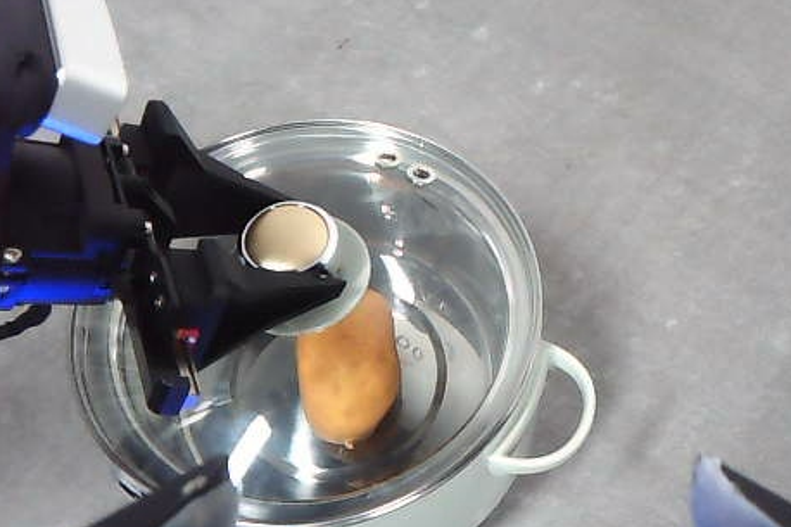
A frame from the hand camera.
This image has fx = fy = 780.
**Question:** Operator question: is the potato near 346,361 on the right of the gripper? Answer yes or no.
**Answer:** no

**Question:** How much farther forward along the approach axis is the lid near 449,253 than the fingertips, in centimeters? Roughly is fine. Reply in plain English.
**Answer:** The lid near 449,253 lies ahead of the gripper tips, along the gripper axis, by 32 centimeters.

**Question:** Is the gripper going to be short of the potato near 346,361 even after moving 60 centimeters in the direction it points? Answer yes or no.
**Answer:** no

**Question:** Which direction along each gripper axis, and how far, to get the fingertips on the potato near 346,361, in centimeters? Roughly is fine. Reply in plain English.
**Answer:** Using the gripper's own axes, the move from the fingertips to the potato near 346,361 is 6 centimeters left, 10 centimeters down and 26 centimeters forward.

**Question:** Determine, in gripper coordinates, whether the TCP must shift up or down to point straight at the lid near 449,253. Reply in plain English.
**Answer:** For pointing at the lid near 449,253, the required vertical shift in the gripper's own frame is down.

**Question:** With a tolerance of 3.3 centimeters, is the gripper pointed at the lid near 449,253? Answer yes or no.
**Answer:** no

